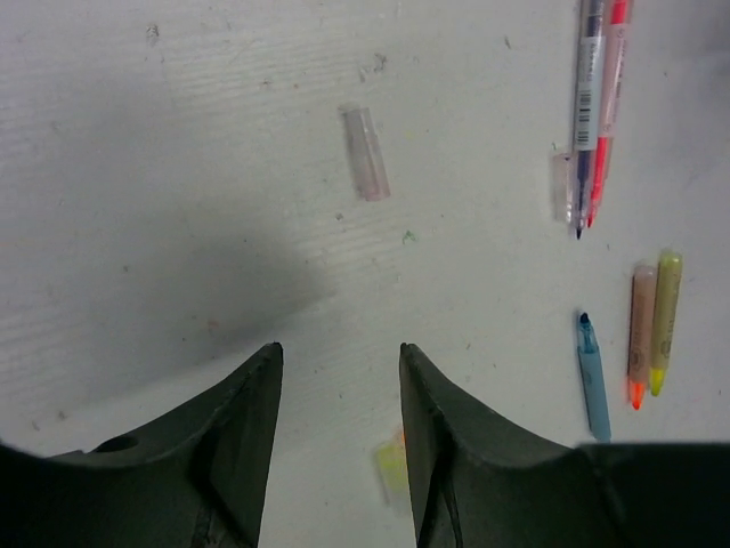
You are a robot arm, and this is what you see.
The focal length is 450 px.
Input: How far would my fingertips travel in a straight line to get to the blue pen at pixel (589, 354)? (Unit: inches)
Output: 6.8
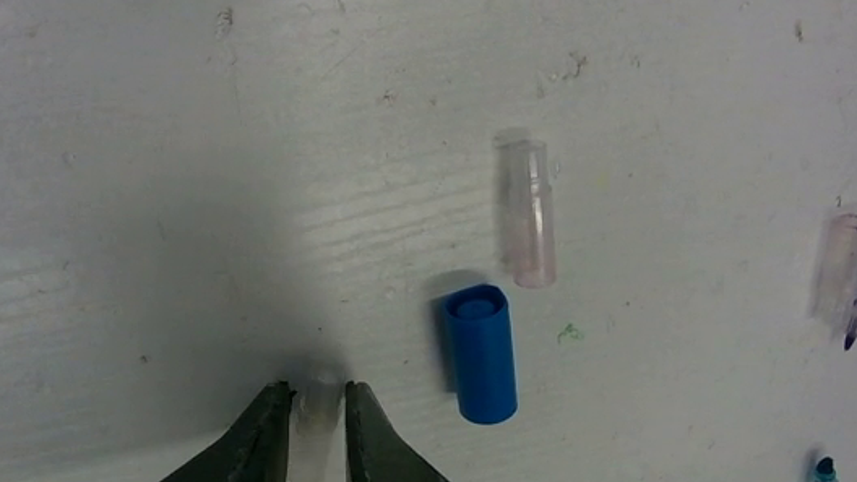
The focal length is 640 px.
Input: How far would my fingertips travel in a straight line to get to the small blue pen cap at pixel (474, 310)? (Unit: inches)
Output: 1.5
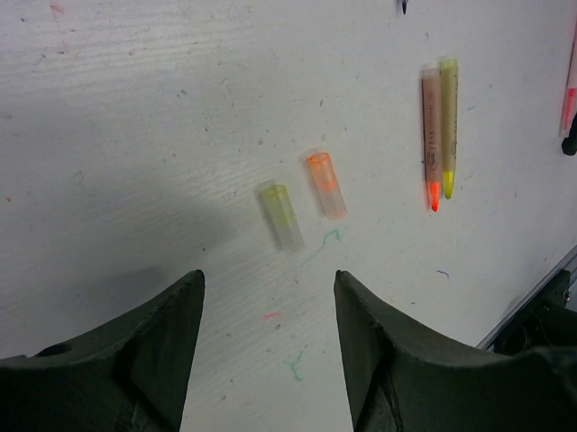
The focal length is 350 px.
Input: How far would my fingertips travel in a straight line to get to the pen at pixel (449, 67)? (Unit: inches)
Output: 7.9
